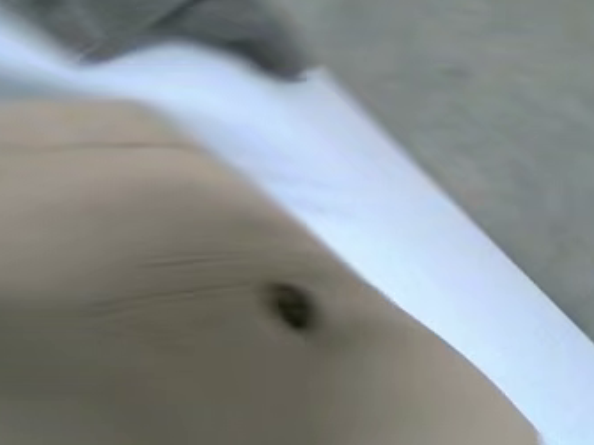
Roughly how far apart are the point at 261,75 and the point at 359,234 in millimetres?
202

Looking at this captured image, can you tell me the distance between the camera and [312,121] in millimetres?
602

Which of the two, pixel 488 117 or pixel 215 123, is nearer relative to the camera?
pixel 215 123

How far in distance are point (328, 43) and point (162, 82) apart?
1.352ft

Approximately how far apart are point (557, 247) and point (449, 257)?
0.473 feet

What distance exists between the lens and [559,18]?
25.39 inches

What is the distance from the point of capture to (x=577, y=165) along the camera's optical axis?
24.71 inches

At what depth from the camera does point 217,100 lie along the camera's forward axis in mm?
495

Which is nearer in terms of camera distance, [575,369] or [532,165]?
[575,369]

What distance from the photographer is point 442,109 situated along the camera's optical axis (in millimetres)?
724

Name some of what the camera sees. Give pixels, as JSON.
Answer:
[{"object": "tan shorts", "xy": [93, 396]}, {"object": "button", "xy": [289, 307]}]

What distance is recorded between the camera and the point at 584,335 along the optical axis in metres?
0.615

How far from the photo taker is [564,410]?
1.535 feet

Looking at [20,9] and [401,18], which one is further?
[401,18]

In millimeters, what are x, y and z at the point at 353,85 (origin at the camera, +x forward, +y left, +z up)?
(801, -66, 159)

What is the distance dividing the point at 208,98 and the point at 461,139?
319 millimetres

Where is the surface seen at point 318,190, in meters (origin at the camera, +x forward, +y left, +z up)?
(0.492, -0.015, 0.023)

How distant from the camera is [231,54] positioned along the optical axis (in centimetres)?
58.7
